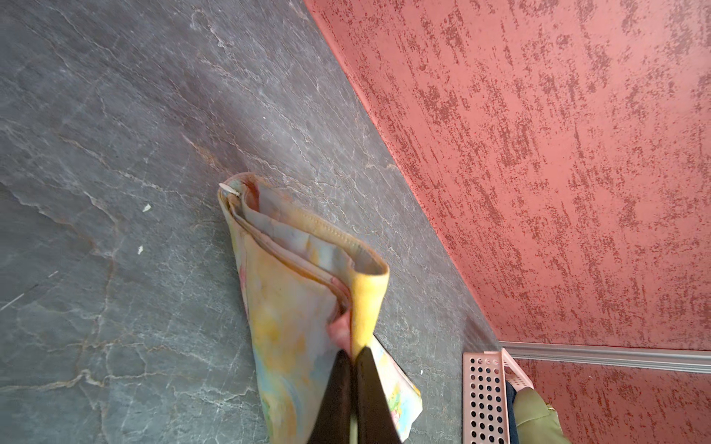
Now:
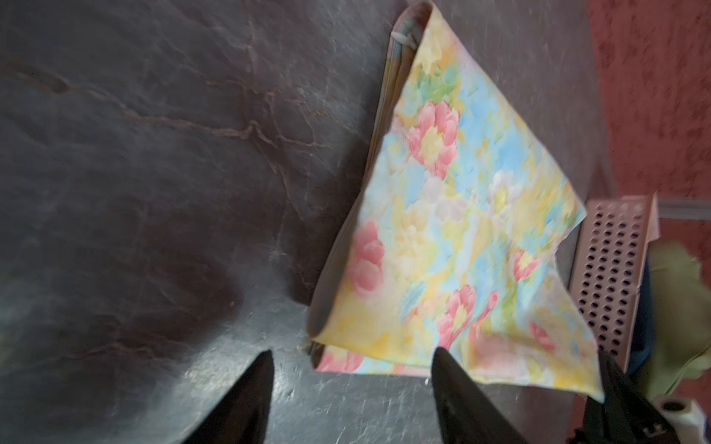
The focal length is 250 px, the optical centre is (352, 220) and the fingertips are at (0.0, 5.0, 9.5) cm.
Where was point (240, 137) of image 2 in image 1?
[66, 386]
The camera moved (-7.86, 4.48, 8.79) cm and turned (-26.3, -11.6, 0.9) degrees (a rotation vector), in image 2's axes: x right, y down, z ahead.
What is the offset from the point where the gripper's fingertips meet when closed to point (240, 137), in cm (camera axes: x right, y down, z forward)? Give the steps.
Match in image 1: (66, 386)
Lens distortion: small, but non-square pixels can throw off triangulation
Estimated depth ≈ 10.6 cm
Right of the camera ≈ -4.7 cm
Down from the camera ≈ -3.3 cm
Offset = (right, down, depth) - fingertips = (-4.7, -3.3, 10.6) - (0.0, 5.0, 9.5) = (-4.7, -8.3, 1.1) cm
Between the fingers? no
